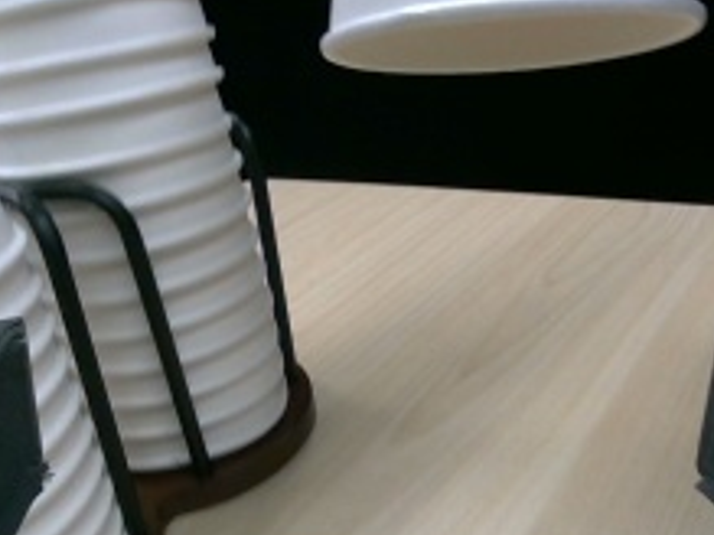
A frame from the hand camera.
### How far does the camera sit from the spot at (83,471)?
From the look of it, the spot at (83,471) is 20.0 cm from the camera.

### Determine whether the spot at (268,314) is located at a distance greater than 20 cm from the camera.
Yes

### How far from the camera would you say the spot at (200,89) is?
Relative to the camera, the spot at (200,89) sits at a depth of 23.2 cm.

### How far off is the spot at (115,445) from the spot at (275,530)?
The spot at (275,530) and the spot at (115,445) are 6.5 cm apart.

